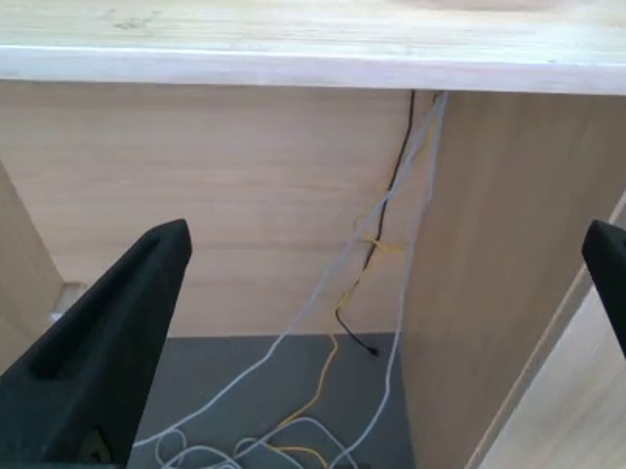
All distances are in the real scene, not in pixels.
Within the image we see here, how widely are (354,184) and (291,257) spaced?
21.9cm

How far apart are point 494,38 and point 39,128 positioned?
0.742 m

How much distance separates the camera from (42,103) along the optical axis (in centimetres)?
80.1

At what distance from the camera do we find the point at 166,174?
890 mm

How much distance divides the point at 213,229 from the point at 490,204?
0.539 meters

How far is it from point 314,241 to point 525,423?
534mm

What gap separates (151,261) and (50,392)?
1.48 inches

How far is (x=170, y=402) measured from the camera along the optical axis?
3.603 feet

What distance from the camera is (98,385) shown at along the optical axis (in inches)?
3.37

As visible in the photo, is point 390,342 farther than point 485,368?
Yes

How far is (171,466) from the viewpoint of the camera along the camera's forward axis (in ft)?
3.344

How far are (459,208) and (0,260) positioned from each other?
28.78 inches

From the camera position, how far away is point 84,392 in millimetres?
81

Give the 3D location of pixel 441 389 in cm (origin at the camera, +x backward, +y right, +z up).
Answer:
(-81.8, 21.1, -25.4)

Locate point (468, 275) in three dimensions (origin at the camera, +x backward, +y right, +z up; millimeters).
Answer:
(-696, 215, -58)

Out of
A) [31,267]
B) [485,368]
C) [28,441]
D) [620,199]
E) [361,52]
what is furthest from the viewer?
[31,267]

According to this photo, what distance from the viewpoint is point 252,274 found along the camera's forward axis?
41.91 inches

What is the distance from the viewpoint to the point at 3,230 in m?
0.879

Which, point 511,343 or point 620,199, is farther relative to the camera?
point 511,343

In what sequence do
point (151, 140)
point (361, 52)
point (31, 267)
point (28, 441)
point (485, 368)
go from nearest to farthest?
point (28, 441) < point (361, 52) < point (485, 368) < point (151, 140) < point (31, 267)

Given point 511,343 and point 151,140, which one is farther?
point 151,140

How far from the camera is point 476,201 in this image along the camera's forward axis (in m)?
0.667

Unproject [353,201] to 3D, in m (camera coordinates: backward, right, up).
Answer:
(-0.926, 0.073, 0.058)
